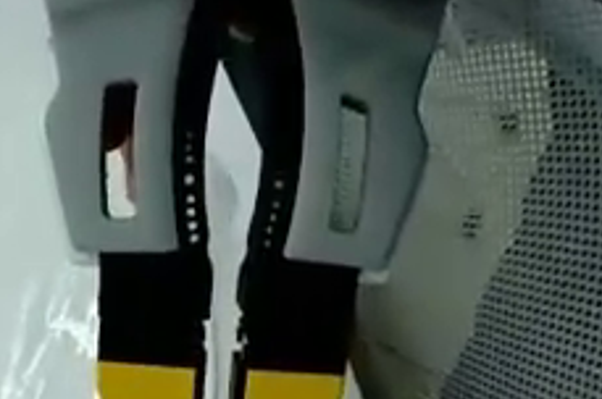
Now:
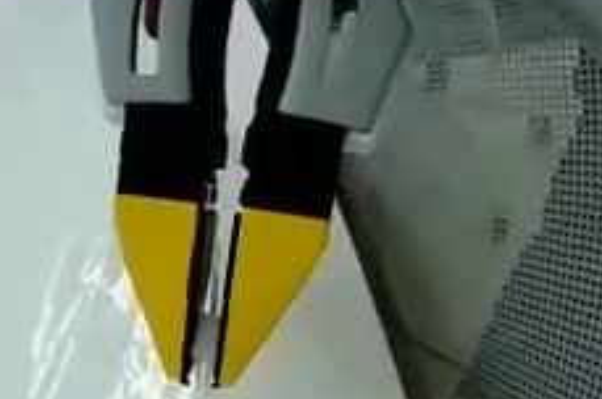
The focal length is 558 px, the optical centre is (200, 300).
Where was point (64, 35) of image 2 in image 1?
[20, 65]
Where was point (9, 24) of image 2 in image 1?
out of view
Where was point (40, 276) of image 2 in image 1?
[6, 320]
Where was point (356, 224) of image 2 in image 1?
hidden
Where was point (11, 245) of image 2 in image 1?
out of view
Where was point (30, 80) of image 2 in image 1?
out of view
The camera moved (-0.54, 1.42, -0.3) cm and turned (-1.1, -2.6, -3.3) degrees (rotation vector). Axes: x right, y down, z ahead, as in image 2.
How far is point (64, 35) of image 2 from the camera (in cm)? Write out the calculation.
Same point in image 1: (20, 65)
Lens distortion: too large to triangulate
Depth by eye ~ 49.8 cm
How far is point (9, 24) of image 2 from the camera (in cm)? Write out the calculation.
Same point in image 1: out of view, so can't triangulate
Depth by eye ~ 55.6 cm
